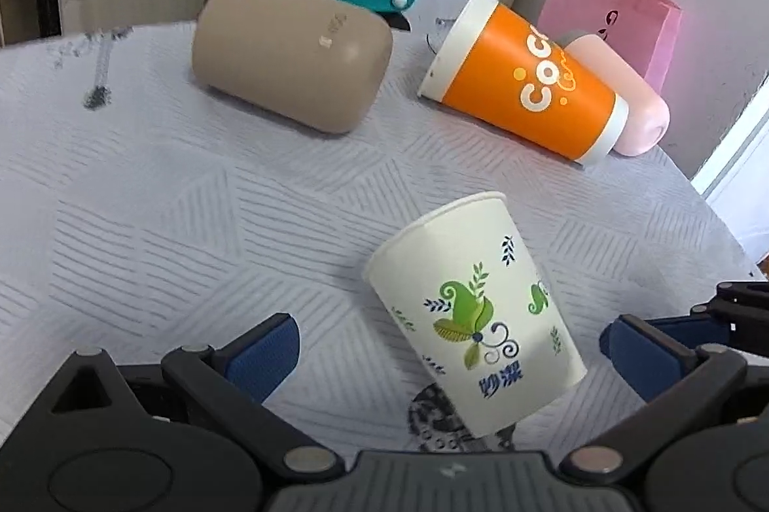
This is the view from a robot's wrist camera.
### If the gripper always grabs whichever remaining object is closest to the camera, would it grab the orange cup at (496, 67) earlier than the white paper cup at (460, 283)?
no

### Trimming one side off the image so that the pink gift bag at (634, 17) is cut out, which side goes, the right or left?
right

